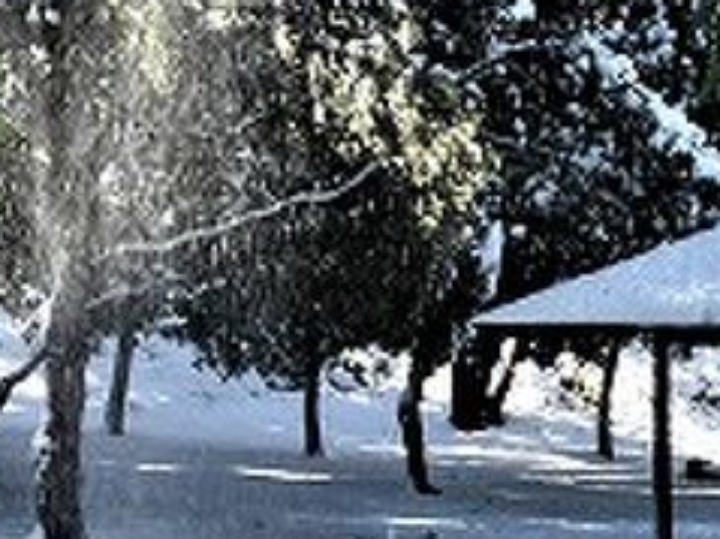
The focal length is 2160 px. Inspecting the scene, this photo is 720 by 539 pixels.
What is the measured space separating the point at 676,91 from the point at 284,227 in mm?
10817

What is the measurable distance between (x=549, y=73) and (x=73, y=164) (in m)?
11.7

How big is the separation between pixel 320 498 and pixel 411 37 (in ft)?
35.6

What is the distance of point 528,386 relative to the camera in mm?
57997

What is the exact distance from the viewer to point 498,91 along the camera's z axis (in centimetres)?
3011

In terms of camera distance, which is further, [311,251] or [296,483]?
[296,483]

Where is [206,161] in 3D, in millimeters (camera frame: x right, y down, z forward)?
(-1523, -1075, 21372)

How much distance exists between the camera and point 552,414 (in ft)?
176

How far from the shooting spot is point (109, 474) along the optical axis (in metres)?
34.1

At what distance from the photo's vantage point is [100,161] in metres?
20.2

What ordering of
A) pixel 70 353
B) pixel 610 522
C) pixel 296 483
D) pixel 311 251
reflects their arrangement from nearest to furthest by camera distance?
pixel 70 353, pixel 311 251, pixel 610 522, pixel 296 483

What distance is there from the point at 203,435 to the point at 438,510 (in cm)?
1732

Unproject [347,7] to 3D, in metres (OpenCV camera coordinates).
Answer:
(-0.12, -2.67, 21.93)

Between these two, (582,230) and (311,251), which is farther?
(582,230)

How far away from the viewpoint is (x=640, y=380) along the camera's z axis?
2453 inches

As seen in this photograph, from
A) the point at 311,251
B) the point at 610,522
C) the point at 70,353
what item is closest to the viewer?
the point at 70,353

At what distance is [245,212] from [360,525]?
6179mm

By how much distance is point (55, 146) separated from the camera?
65.9 feet

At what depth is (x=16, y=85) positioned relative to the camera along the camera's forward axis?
20.0m

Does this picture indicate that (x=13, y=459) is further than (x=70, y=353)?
Yes

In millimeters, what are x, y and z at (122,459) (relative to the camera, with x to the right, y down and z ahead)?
(-4156, 3313, 37715)

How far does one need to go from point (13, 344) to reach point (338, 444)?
14.0 metres

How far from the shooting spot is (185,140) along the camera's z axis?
68.8ft
